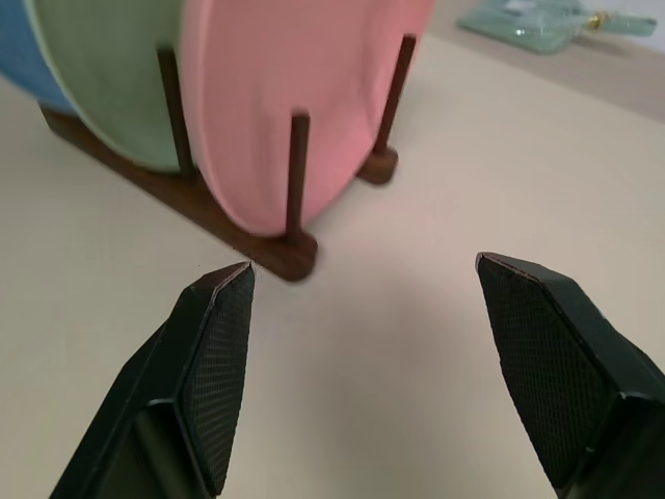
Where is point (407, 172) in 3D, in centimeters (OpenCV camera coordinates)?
(6.0, -5.7, 30.4)

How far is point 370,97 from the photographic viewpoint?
0.267 m

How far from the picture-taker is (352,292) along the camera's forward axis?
0.227 metres

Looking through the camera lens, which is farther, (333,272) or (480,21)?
(480,21)

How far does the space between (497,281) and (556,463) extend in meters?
0.037

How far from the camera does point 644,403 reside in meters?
0.056

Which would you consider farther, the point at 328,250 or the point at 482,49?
the point at 482,49

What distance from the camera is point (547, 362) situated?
7.1 cm

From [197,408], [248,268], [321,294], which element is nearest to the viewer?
[197,408]

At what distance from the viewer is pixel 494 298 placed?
94 millimetres

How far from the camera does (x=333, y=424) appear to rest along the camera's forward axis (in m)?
0.177

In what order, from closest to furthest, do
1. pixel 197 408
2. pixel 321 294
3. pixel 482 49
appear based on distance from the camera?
pixel 197 408
pixel 321 294
pixel 482 49

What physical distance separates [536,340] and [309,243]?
161mm

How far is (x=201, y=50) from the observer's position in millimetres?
118

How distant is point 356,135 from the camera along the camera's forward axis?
27.0 centimetres

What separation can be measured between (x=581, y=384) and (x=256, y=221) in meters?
0.153

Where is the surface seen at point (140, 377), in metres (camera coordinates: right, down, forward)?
(-0.028, 0.019, 0.061)

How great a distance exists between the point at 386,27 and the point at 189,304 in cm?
23.3

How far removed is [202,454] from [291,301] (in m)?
0.157

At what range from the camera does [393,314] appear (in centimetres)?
21.8

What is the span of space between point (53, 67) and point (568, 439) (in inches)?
8.44

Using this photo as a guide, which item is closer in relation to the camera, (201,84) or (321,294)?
(201,84)

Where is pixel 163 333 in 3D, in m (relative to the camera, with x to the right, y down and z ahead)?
(-0.027, 0.014, 0.067)
